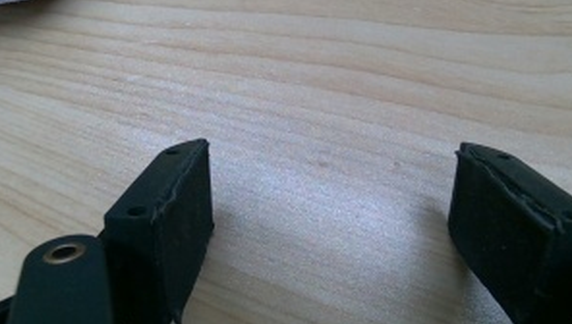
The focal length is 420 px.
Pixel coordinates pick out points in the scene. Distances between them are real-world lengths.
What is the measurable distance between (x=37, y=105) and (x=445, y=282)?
0.125m

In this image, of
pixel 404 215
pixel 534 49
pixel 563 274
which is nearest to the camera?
pixel 563 274

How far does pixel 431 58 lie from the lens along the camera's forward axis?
13.2cm

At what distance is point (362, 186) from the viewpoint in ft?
0.367

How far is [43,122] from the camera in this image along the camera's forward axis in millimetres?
124

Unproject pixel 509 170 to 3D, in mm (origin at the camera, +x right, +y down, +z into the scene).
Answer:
(40, 2, 74)

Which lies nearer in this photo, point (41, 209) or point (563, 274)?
point (563, 274)

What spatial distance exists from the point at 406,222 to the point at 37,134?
0.106 meters

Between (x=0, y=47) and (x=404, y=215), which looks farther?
(x=0, y=47)

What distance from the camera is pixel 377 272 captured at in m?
0.101

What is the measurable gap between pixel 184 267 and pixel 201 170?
0.020 m

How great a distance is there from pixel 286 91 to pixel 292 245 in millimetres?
48

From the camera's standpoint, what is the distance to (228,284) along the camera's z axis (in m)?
0.100

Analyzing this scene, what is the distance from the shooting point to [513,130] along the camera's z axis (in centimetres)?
11.9

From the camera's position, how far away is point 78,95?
0.421 ft

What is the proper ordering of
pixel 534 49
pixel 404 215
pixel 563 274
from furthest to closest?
pixel 534 49 → pixel 404 215 → pixel 563 274

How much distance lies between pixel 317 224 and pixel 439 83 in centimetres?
6.0

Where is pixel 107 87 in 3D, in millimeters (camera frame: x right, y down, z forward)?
(-55, -23, 129)

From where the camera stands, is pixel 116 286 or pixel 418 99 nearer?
pixel 116 286

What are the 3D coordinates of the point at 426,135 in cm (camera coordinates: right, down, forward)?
(4.0, -0.7, 11.9)

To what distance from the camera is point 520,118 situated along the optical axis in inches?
4.76

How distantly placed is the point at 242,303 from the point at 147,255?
0.039 m

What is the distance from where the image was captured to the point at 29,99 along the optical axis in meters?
0.128
